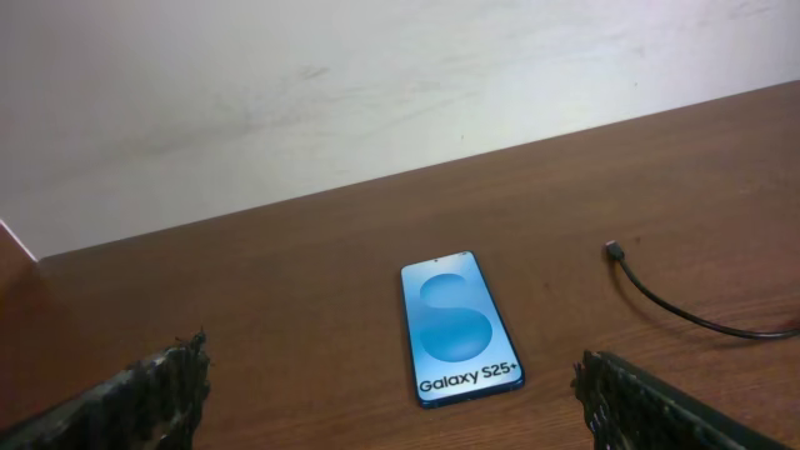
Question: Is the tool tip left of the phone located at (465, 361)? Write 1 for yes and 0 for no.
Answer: 1

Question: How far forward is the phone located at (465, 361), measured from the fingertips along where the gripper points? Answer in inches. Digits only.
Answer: 6.0

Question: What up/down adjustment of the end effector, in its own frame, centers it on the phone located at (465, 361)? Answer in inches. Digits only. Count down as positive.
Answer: 5.8

